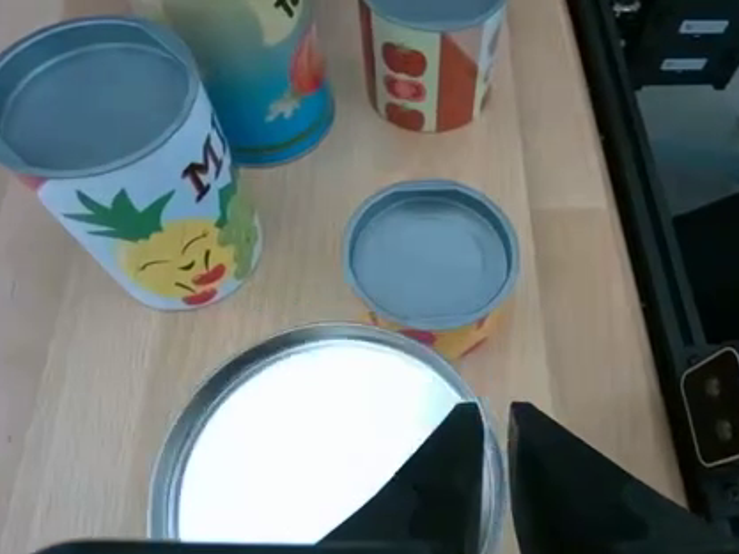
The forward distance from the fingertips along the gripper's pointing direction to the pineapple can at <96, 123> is 8.5 cm.
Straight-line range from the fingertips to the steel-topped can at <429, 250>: 11.8 cm.
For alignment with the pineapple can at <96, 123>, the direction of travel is left.
